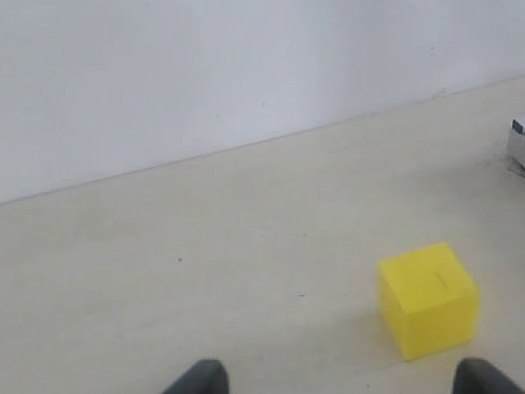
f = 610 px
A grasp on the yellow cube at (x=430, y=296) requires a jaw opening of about 8 cm.
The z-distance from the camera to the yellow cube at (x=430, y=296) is 47 cm.
